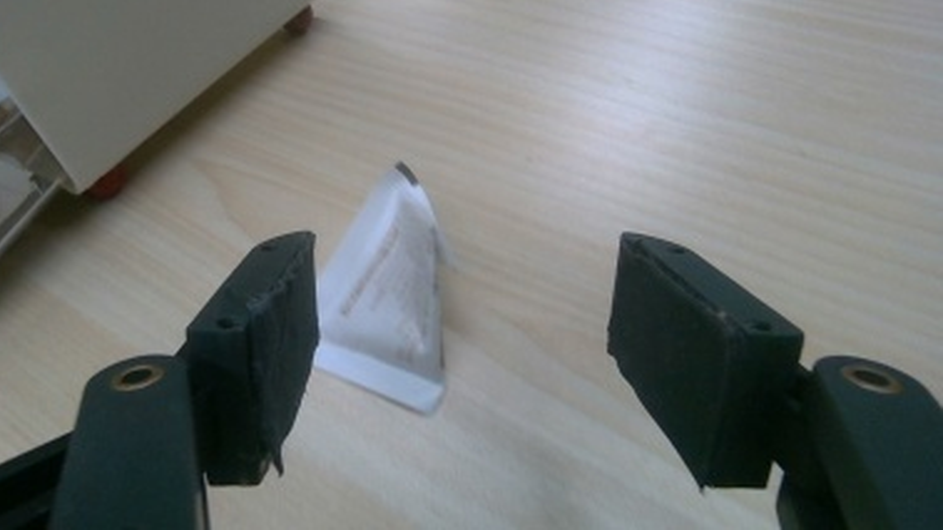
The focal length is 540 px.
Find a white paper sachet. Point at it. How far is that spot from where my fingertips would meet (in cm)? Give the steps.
Where the fingertips would meet: at (457, 262), depth ≈ 11.2 cm
White paper sachet: at (376, 284), depth ≈ 15.8 cm
Forward = object depth − fingertip depth = 15.8 − 11.2 = 4.6 cm
Right of the fingertips ≈ -2.0 cm
Down from the fingertips ≈ 0.9 cm
Total distance = √(forward² + right² + down²) = √(4.6² + (-2.0)² + 0.9²) = 5.1 cm
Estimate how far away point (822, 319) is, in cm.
15.8
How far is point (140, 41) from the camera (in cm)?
17.7
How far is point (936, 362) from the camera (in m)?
0.149
